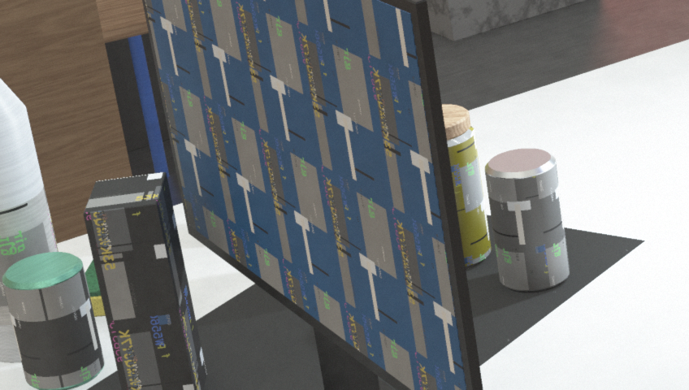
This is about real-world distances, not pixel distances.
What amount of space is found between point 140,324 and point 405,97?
19.97 inches

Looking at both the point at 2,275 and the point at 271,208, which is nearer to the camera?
the point at 271,208

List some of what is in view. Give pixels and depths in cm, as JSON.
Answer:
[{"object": "box", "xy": [144, 284], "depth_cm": 176.2}]

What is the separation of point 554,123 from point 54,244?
2.101 feet

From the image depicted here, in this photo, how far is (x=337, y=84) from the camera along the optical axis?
1448mm

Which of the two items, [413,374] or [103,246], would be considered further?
[103,246]

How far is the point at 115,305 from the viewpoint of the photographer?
5.809ft

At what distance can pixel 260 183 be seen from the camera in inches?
65.04

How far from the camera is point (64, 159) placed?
3.348 meters

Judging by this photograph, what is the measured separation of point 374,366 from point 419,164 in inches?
9.40

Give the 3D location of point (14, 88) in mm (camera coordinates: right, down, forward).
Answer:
(-522, -168, 3277)

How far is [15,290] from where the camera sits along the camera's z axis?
6.090 ft

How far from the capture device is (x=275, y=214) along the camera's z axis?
1644 mm

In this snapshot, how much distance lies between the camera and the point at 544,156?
190.7 cm

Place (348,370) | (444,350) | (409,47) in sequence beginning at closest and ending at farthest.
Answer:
1. (409,47)
2. (444,350)
3. (348,370)

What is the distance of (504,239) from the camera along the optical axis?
75.35 inches

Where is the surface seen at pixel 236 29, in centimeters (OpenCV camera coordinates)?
(-8.3, -12.7, 159.5)

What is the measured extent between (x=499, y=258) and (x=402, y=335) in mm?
466
